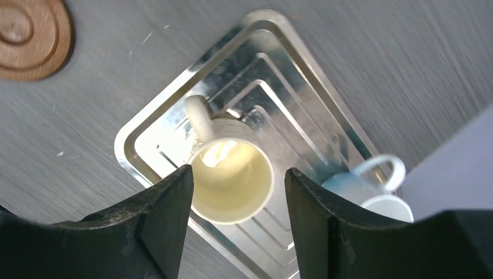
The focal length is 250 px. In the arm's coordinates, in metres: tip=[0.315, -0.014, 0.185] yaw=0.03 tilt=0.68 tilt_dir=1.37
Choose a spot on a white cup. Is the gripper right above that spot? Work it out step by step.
White cup: at (230, 162)
Where the gripper would land: (222, 142)
Offset right in the image ≈ 0.018 m
Offset up in the image ≈ -0.043 m
Image right, in the arm's axes = (cos(yaw), sin(yaw)) = (cos(0.03), sin(0.03)) = (1.000, 0.030)
Image up, in the arm's axes = (-sin(yaw), cos(yaw)) = (-0.030, 1.000)
Move = offset right × image right + offset up × image up = 0.018 × (1.000, 0.030) + (-0.043) × (-0.030, 1.000) = (0.019, -0.042) m
Target = tip + move = (0.315, -0.014) + (0.019, -0.042) = (0.334, -0.056) m
Length of the move = √(0.019² + (-0.042)²) = 0.046 m
Lined up (within 0.02 m)? 0.046 ≥ 0.02, so no
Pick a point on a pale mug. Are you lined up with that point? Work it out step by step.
Pale mug: at (370, 195)
Where the gripper would land: (222, 142)
Offset right in the image ≈ 0.169 m
Offset up in the image ≈ -0.069 m
Image right, in the arm's axes = (cos(yaw), sin(yaw)) = (cos(0.03), sin(0.03)) = (1.000, 0.030)
Image up, in the arm's axes = (-sin(yaw), cos(yaw)) = (-0.030, 1.000)
Move = offset right × image right + offset up × image up = 0.169 × (1.000, 0.030) + (-0.069) × (-0.030, 1.000) = (0.171, -0.064) m
Target = tip + move = (0.315, -0.014) + (0.171, -0.064) = (0.486, -0.078) m
Length of the move = √(0.171² + (-0.064)²) = 0.183 m
Lined up (within 0.02 m)? 0.183 ≥ 0.02, so no
